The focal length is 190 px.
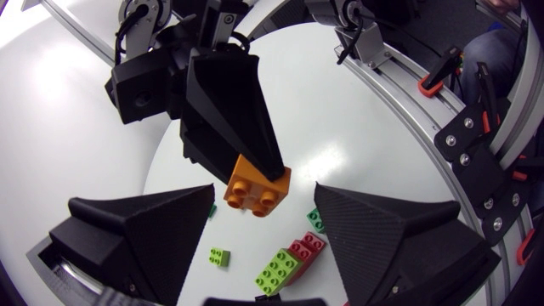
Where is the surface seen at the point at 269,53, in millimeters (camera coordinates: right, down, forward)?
(20, -279, 598)

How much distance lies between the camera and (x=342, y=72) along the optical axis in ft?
1.180

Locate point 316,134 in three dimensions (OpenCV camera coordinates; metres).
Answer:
(0.093, -0.006, 0.325)

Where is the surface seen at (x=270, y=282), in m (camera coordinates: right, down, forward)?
(0.010, 0.175, 0.187)

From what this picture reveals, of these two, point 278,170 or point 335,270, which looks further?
point 335,270

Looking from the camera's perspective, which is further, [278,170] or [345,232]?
[278,170]

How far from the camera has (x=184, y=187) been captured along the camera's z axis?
0.502 meters

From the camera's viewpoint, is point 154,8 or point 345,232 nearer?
point 345,232

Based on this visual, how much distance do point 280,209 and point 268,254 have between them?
0.077 meters

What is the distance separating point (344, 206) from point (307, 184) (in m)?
0.215

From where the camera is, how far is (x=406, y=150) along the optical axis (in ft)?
0.698

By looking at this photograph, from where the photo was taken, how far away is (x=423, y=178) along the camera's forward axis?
0.180 m

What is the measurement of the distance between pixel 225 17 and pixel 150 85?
7.6 cm

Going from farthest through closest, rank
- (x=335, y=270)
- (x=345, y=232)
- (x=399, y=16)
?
1. (x=399, y=16)
2. (x=335, y=270)
3. (x=345, y=232)

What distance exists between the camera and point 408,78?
21.6cm

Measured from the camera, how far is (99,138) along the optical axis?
25.42 inches

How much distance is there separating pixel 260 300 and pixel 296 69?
1.600 ft

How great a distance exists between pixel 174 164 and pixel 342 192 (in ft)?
2.084

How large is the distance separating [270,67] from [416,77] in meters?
0.410

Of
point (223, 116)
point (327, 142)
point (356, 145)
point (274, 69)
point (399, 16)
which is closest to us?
point (223, 116)

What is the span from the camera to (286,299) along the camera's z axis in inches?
7.97

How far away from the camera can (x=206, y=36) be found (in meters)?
0.112

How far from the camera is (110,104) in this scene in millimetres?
777
